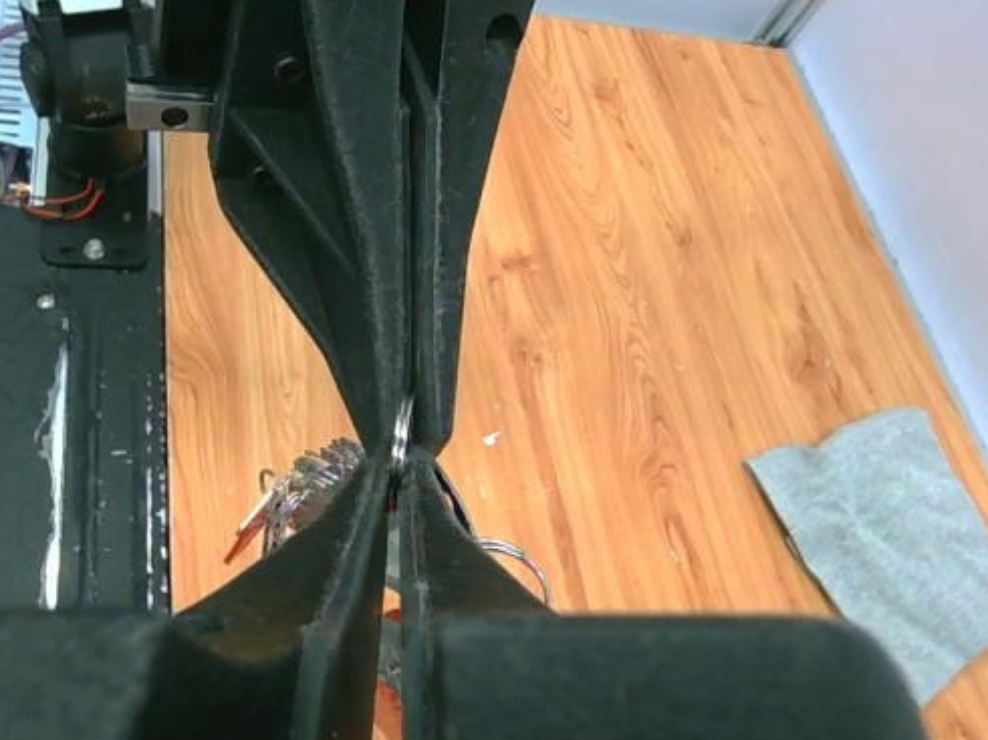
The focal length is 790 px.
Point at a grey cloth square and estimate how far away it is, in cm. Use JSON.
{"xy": [896, 545], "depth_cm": 61.0}
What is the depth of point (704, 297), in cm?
70.5
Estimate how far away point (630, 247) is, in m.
0.71
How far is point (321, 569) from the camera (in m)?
0.09
